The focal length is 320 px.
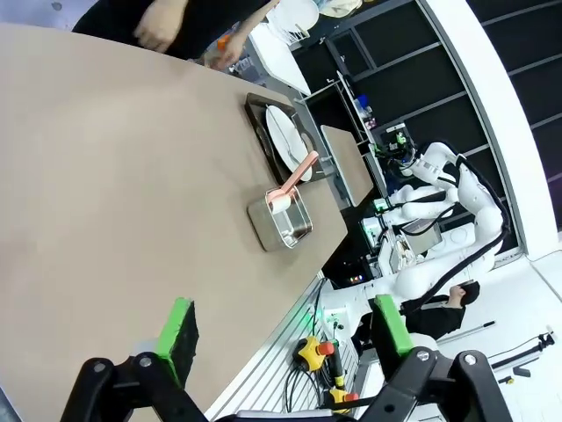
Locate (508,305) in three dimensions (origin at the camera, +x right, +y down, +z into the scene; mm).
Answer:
(2464, 961, 2719)

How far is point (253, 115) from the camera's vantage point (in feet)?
2.64

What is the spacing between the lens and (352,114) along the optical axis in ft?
12.96

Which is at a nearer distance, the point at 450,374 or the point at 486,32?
the point at 450,374

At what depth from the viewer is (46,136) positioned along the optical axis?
301 mm

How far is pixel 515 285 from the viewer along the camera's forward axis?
2.97 metres

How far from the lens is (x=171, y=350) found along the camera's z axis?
0.338ft

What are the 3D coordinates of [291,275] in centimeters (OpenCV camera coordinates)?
(2.6, 13.2, 70.1)

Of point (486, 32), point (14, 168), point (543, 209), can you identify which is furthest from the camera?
point (543, 209)

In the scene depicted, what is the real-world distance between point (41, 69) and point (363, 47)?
13.703ft

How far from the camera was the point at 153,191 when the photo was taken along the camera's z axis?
0.44 m

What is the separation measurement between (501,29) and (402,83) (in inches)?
66.16

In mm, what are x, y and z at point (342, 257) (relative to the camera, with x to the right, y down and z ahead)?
(435, 288, 2205)

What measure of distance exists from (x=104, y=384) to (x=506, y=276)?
4.34 metres

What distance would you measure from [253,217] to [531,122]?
4310mm

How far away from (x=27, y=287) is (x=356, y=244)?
204.6 cm

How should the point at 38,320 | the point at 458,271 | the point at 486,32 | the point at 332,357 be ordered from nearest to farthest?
the point at 38,320 < the point at 458,271 < the point at 332,357 < the point at 486,32

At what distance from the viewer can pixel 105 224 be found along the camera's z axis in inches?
13.68

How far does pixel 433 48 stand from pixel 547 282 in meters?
3.19

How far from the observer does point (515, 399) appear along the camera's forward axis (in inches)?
58.84

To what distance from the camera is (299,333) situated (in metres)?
0.93

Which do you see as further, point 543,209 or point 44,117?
point 543,209

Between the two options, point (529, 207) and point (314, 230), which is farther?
point (529, 207)
